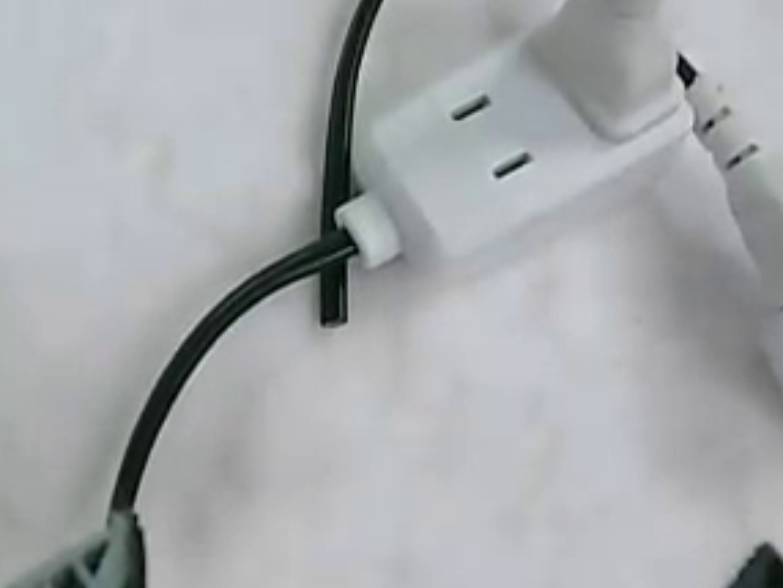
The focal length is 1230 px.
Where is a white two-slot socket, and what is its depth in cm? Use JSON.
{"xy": [485, 162], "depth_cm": 19.2}
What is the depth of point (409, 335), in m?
0.205
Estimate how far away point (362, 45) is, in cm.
21.8
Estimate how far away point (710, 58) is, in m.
0.216
